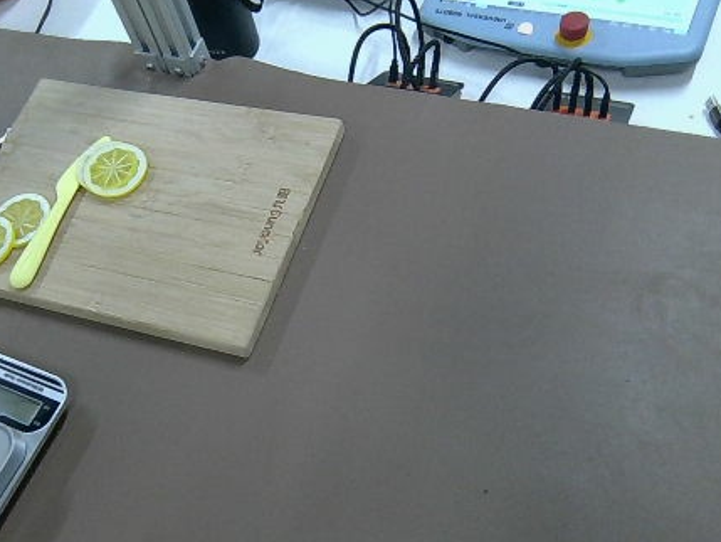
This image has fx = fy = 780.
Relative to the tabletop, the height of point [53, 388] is 2.1 centimetres.
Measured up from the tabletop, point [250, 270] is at 1.6 centimetres.
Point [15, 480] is 2.0 centimetres above the tabletop.
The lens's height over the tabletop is 52.6 centimetres.
